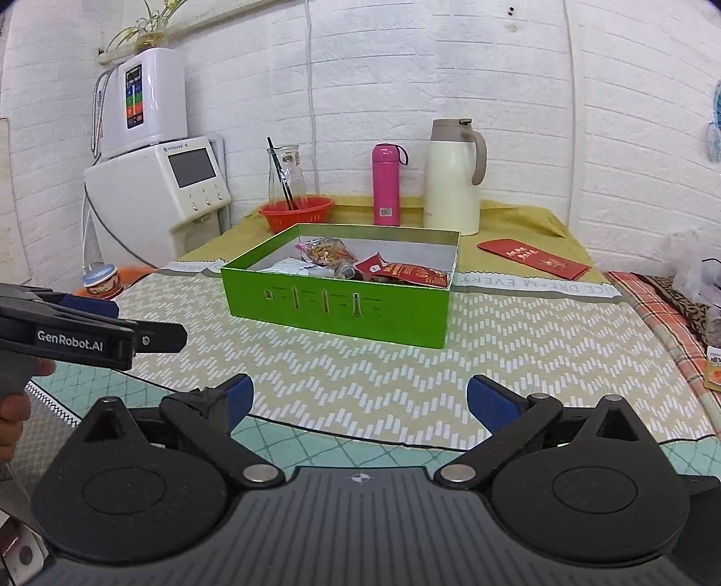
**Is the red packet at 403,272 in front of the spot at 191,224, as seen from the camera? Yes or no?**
yes

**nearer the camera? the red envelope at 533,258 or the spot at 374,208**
Going with the red envelope at 533,258.

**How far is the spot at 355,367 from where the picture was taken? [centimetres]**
Approximately 32 centimetres.

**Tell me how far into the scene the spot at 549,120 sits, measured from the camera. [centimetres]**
I'd estimate 64 centimetres.

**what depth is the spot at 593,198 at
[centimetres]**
Close to 69 centimetres.

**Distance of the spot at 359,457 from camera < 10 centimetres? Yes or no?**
no

